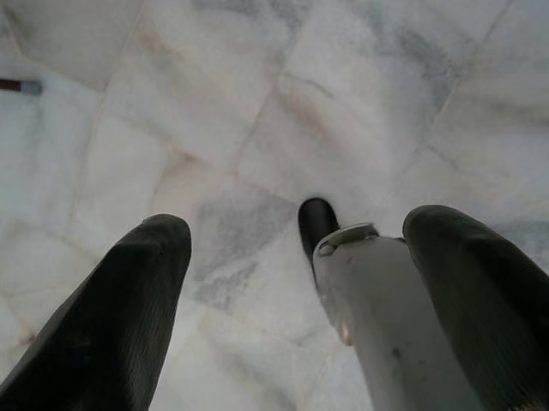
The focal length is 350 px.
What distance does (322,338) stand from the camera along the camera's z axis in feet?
2.13

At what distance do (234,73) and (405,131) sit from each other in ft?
1.03

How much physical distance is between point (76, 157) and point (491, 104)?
2.459ft

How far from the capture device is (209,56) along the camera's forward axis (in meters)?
0.61

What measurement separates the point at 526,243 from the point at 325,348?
1.335ft

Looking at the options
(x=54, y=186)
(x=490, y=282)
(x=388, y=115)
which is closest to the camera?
(x=490, y=282)

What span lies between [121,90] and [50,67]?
0.457 ft

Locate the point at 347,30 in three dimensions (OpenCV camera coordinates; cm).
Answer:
(12.2, -30.5, 59.0)

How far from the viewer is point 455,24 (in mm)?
581

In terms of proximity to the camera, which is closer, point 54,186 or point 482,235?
point 482,235

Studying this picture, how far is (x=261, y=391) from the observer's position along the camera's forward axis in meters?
0.67

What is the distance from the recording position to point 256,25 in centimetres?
59.8

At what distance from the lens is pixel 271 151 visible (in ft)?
2.03

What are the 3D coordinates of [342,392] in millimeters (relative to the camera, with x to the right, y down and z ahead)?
(125, 351, 657)

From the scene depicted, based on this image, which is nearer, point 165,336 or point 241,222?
point 165,336

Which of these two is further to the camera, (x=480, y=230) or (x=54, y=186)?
(x=54, y=186)

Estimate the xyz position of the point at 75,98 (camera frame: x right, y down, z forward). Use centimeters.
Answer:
(-36.9, -20.2, 63.1)

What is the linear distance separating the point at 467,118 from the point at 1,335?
3.208 feet

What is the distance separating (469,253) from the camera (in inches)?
2.89

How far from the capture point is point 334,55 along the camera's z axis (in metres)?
0.59

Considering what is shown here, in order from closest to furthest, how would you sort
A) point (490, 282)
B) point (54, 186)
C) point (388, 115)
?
point (490, 282) < point (388, 115) < point (54, 186)

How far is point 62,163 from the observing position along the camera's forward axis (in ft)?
2.12

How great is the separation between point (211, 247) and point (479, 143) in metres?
0.51
